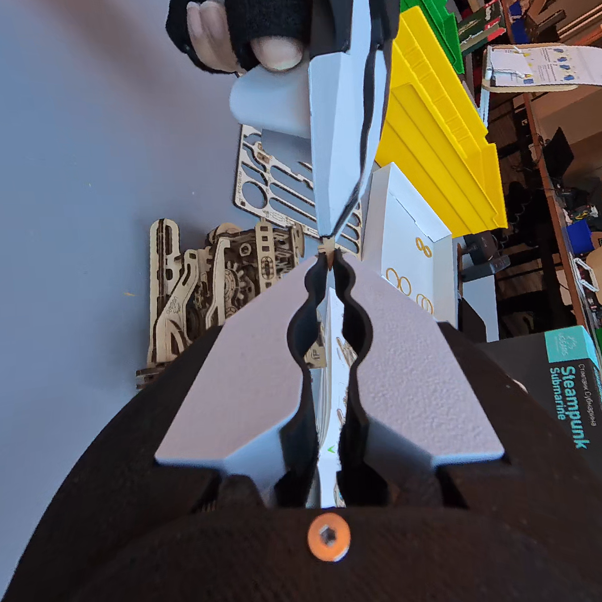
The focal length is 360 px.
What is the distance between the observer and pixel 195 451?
69 millimetres

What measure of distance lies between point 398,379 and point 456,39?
91.0cm

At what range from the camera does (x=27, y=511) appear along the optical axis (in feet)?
0.582

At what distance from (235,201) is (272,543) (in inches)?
10.85

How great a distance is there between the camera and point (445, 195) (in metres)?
0.508

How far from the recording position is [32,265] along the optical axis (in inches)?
7.87

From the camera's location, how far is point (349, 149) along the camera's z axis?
0.136 m

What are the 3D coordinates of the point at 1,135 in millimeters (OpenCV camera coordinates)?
(-157, -89, 204)

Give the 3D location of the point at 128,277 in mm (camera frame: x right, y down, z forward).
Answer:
(-103, -15, 231)

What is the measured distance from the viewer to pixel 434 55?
1.726ft

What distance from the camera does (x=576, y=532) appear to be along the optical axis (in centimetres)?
5.2

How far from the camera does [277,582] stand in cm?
4.8

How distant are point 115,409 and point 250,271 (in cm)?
10.5

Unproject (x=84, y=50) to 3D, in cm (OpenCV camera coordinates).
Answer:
(-14.0, -16.5, 24.5)

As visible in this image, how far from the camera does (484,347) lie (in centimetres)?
45.8

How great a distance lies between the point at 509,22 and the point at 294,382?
476.6 cm

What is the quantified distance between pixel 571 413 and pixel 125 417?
426 mm
